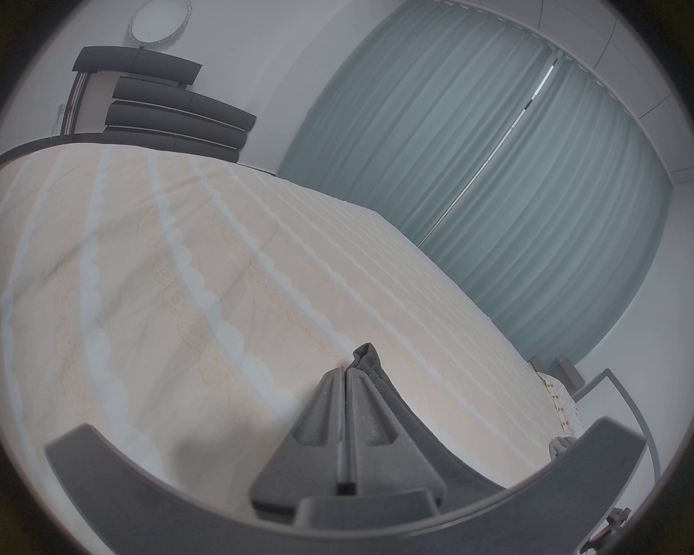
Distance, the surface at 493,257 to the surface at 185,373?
~147.0 cm
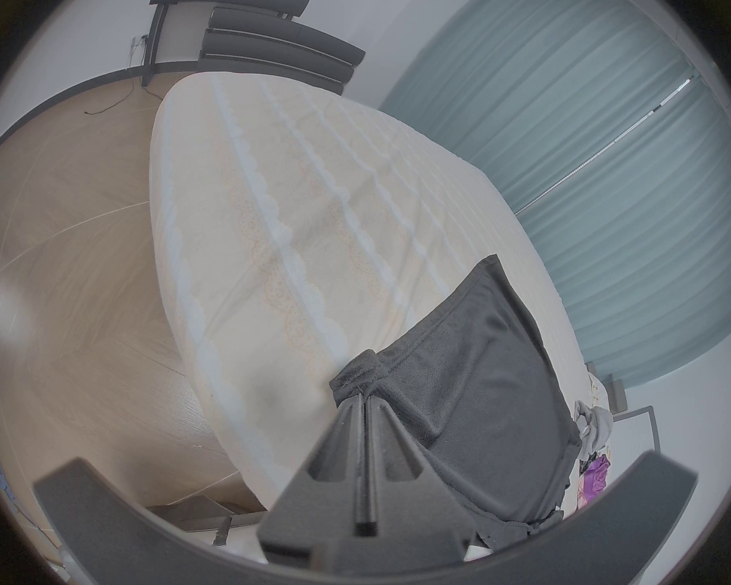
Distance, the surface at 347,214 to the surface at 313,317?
~10.8 cm
